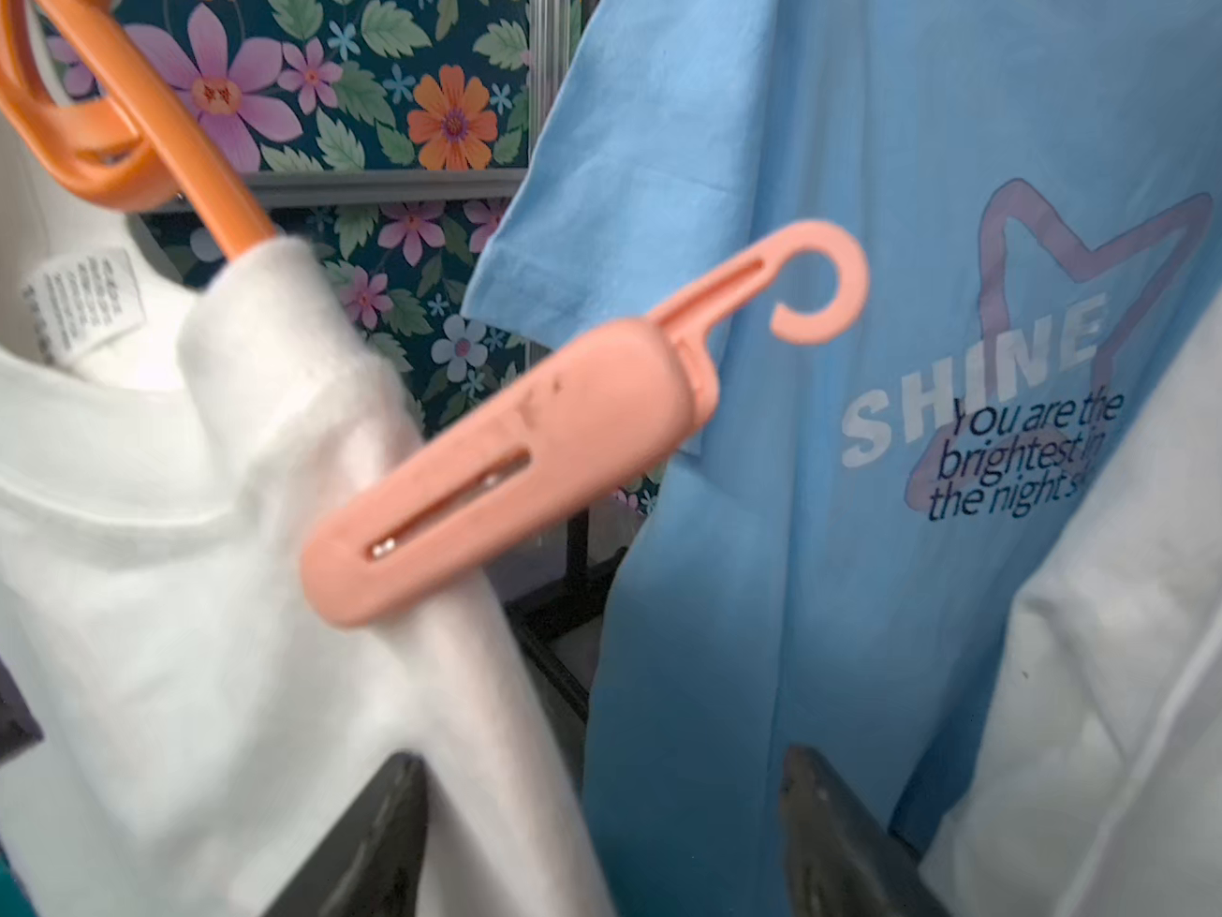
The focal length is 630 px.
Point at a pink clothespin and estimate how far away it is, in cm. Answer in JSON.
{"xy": [623, 395], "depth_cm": 7.2}
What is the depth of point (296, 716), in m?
0.106
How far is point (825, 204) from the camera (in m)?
0.227
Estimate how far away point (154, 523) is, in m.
0.112
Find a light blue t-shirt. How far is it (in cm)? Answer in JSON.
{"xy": [1047, 86], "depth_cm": 23.6}
